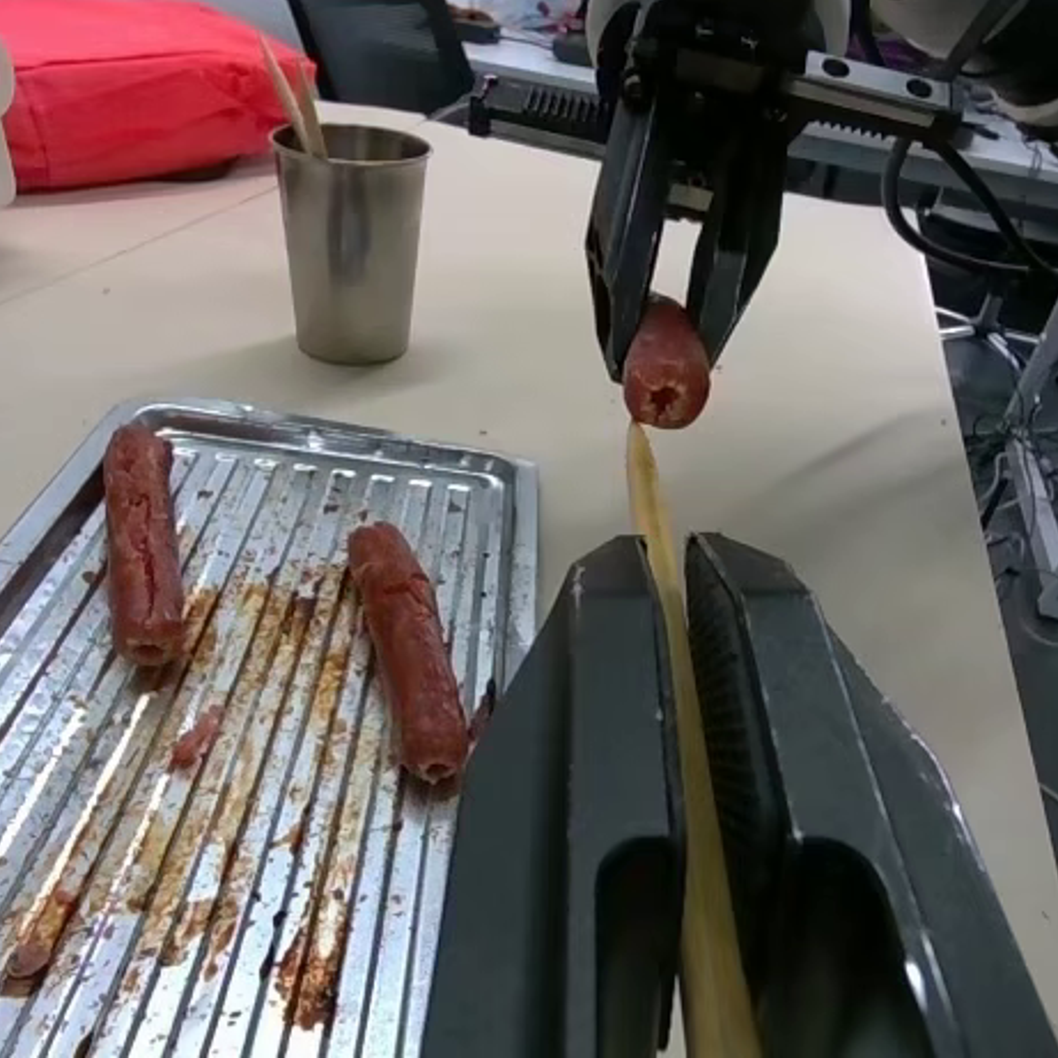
Operator: Going from the bottom of the image toward the top, which do you get to later: the cup located at (352,203) or the sausage located at (402,616)?
Robot: The cup
Operator: Pulling a string tight with the wooden skewer located at (719,1001) as the anchor and the cup located at (352,203) as the far end, which way does it stretch in the image, left or right?
Robot: Left
Operator: If the picture were rotated 90 degrees to the right, would the sausage located at (402,616) sit above or below the wooden skewer located at (719,1001)?
Robot: Above
Operator: With scissors working up from the picture's bottom, which of the cup located at (352,203) or the sausage located at (402,616) do they reach first?
Robot: The sausage
